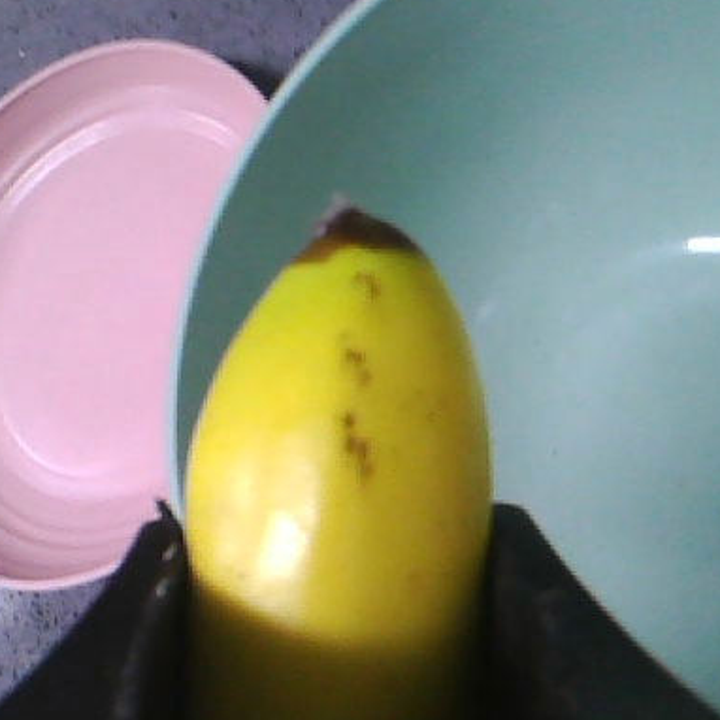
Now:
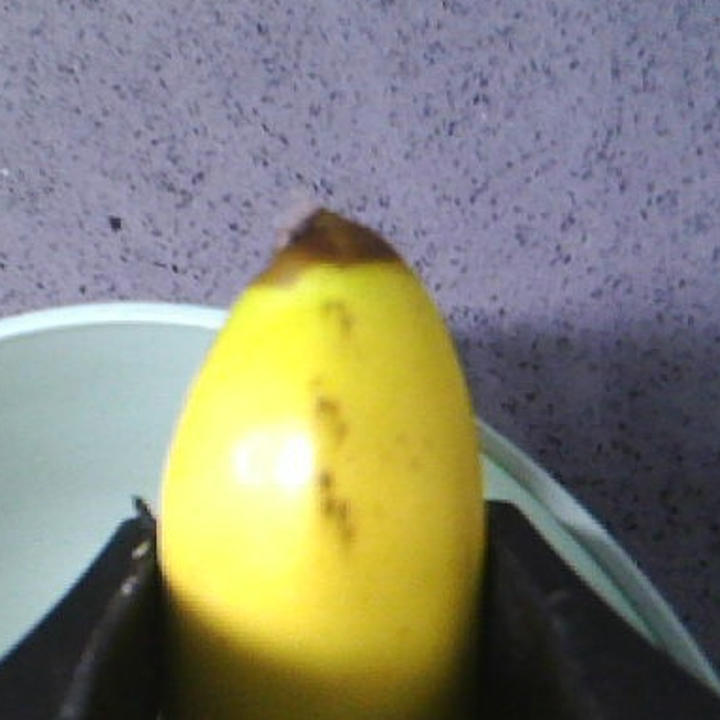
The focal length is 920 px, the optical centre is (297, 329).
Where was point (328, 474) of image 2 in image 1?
moved
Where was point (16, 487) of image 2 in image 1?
[529, 67]
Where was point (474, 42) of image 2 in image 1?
out of view
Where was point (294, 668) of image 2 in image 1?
moved
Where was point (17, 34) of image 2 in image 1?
out of view
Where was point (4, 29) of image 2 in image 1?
out of view
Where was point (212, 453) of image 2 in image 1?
moved
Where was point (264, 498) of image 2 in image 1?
moved
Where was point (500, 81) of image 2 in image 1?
out of view
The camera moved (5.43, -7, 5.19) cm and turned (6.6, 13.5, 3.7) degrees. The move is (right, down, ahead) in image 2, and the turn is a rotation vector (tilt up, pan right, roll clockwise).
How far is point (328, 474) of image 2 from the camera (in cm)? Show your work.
Match in image 1: it moved, so can't triangulate
Depth by eye: about 8.8 cm
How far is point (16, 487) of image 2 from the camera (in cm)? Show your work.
Match in image 1: (529, 67)
Lens distortion: small
Corrected for the turn = (529, 67) rotated by (-6.6, -13.5, -3.7) degrees = (291, 178)
Disparity in y = 178 - 487 = -309 px
Pixels from centre = 178 - 329 = -151 px
Depth = (focal length * move down - pixels from centre * move ahead) / disparity = (920 * (-7) - (-151) * 5.19) / (-309) = (-6440 - (-783.69)) / (-309) = -5656.31 / (-309) = 18.3 cm
